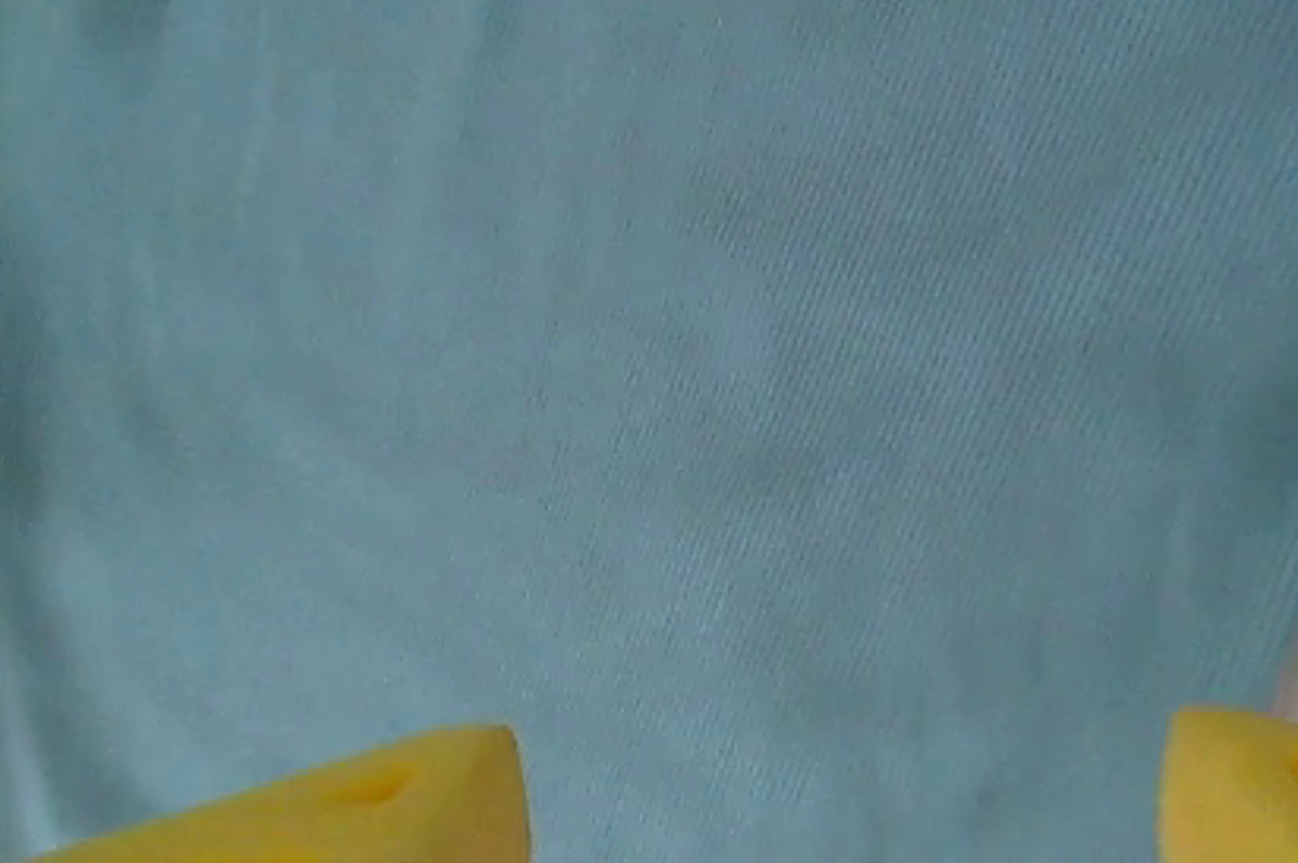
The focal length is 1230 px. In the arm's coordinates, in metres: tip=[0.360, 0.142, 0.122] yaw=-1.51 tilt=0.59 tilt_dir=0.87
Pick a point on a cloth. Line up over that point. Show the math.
Cloth: at (763, 184)
Where the gripper would land: (1138, 508)
Gap right in the image ≈ -0.063 m
Gap up in the image ≈ 0.051 m
Image right, in the arm's axes = (cos(yaw), sin(yaw)) = (cos(-1.51), sin(-1.51)) = (0.061, -0.998)
Image up, in the arm's axes = (-sin(yaw), cos(yaw)) = (0.998, 0.061)
Move = gap right × image right + gap up × image up = -0.063 × (0.061, -0.998) + 0.051 × (0.998, 0.061) = (0.047, 0.066) m
Target = tip + move = (0.360, 0.142) + (0.047, 0.066) = (0.407, 0.208) m
Length of the move = √(0.047² + 0.066²) = 0.081 m
Lined up before moving (within 0.02 m)? 0.081 ≥ 0.02, so no
